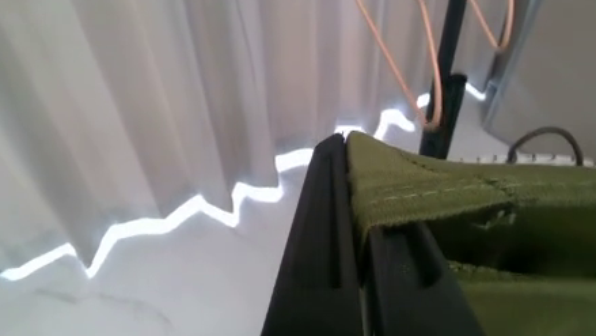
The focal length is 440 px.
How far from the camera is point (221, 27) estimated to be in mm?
1067

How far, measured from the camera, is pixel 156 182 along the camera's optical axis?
1240 millimetres

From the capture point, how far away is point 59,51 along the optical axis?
92.6cm

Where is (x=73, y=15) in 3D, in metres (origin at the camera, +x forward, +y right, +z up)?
(0.895, -0.452, 0.307)

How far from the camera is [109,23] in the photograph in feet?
3.091

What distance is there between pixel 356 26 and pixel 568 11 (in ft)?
2.093

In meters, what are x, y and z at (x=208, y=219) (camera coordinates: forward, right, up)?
(1.352, -0.271, -0.157)

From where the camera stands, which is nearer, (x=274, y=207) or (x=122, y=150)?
(x=122, y=150)

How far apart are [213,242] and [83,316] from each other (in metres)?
0.375

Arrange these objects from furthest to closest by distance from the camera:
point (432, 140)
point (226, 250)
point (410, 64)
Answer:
1. point (410, 64)
2. point (226, 250)
3. point (432, 140)

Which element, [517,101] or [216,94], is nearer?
[216,94]

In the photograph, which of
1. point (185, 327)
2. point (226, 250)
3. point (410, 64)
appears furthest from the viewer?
point (410, 64)

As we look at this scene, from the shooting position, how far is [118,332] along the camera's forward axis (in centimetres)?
110.7

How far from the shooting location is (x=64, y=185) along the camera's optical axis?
1.090 meters

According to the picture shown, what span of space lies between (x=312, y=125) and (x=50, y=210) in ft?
2.555

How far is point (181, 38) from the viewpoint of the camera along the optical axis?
40.25 inches

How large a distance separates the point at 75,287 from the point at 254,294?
48.1 cm

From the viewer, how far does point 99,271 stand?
1.229 m

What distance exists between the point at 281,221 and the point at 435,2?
33.35 inches

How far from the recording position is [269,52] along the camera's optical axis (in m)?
1.173

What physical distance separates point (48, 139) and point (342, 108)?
87.3cm

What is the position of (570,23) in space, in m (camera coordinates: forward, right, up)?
(1.295, 0.820, 0.433)

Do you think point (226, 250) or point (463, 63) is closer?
point (226, 250)
